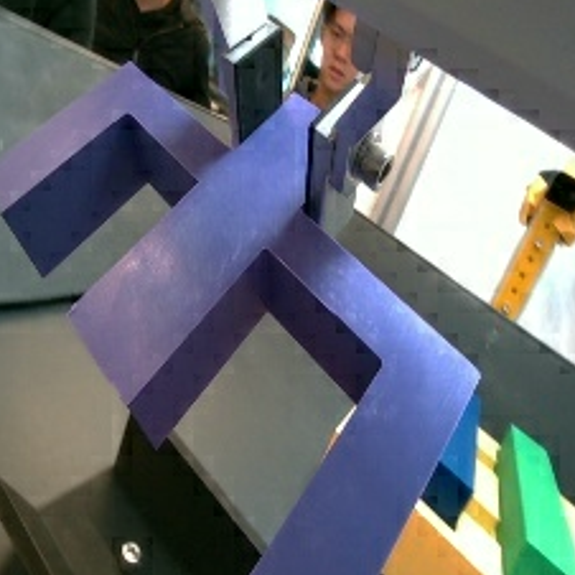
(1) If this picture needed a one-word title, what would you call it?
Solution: Grasp
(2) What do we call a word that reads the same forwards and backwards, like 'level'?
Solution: A word that reads the same in both directions is called a palindrome.
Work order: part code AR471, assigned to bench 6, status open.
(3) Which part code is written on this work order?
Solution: AR471
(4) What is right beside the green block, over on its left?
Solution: A blue block sits to the left of the green one, with a pale yellow strip between them.
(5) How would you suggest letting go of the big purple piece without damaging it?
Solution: Lower it gently before opening the jaws.
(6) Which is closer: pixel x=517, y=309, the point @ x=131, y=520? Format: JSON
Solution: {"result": "point @ x=131, y=520"}
